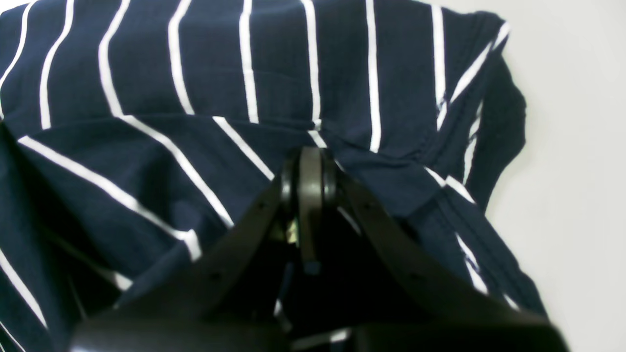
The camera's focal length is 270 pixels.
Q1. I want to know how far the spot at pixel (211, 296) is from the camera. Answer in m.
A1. 0.053

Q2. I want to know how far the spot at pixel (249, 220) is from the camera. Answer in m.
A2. 0.079

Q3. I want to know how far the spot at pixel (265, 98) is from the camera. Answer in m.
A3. 0.140

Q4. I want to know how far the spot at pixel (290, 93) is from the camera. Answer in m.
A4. 0.140

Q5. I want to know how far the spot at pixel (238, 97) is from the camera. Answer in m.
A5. 0.140

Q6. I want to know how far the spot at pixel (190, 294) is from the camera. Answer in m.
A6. 0.054

